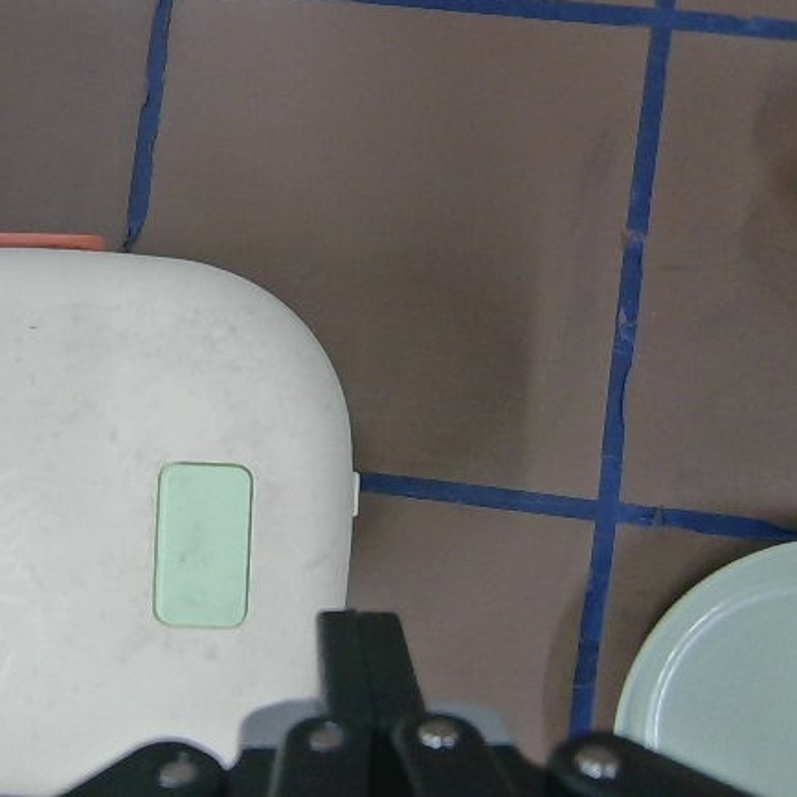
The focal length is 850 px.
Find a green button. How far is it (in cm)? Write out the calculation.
Pixel: (206, 498)
Edge pixels: (199, 625), (206, 466)
Size in pixels = √((206 − 199)² + (625 − 466)²) = 159 px
Physical size ≈ 4.4 cm
Depth = focal length × physical size ÷ size in pixels = 850 × 4.4 ÷ 159 = 23.5 cm
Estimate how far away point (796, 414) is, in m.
0.41
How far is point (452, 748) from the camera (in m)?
0.11
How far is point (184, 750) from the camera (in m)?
0.11
